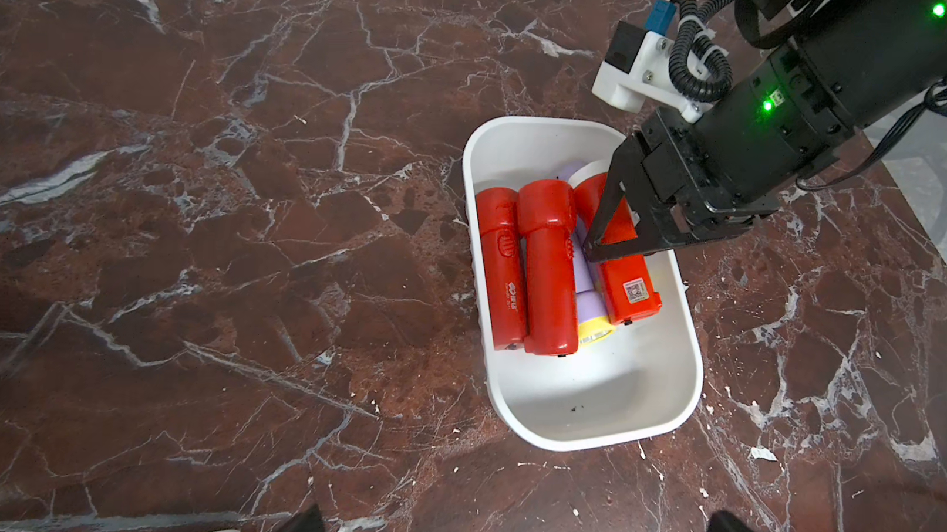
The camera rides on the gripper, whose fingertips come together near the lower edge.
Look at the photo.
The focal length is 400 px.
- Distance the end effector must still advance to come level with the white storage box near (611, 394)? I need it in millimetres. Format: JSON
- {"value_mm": 209}
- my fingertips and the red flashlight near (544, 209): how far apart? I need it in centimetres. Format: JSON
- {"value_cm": 23}
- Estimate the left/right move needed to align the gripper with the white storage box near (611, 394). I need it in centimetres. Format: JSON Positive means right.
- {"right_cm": 8}
